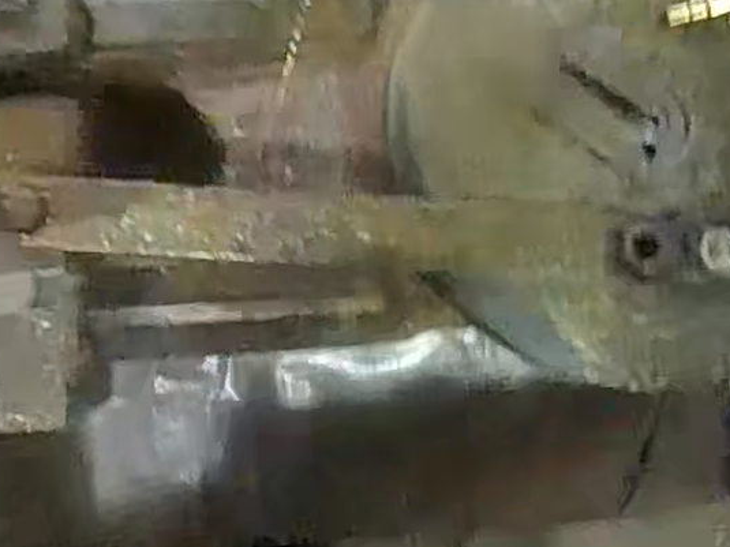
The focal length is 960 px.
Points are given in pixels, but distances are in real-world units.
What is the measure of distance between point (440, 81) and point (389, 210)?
0.052m

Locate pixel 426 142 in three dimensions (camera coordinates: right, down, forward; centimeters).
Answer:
(2.2, -4.8, 34.1)

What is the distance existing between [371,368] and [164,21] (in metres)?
0.182

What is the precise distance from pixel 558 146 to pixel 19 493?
0.284 m

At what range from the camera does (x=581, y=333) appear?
1.132 feet

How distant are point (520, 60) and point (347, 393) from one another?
0.603ft

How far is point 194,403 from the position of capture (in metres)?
0.450

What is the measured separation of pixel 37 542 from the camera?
17.53 inches

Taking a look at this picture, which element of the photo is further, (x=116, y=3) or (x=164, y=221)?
(x=116, y=3)

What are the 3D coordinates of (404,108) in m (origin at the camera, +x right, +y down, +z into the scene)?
(0.014, -0.060, 0.342)

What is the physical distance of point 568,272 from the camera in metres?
0.341

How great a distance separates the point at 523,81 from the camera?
341 millimetres

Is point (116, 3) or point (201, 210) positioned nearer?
point (201, 210)

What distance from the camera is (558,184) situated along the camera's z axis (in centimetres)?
34.1

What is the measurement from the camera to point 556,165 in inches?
13.44

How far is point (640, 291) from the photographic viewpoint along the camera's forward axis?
0.341 metres

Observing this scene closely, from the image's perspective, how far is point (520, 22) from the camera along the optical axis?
34.2cm

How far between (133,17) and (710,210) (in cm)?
23.2

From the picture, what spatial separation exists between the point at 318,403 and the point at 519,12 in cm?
20.7

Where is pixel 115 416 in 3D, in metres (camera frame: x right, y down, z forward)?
(-0.115, 0.064, 0.449)
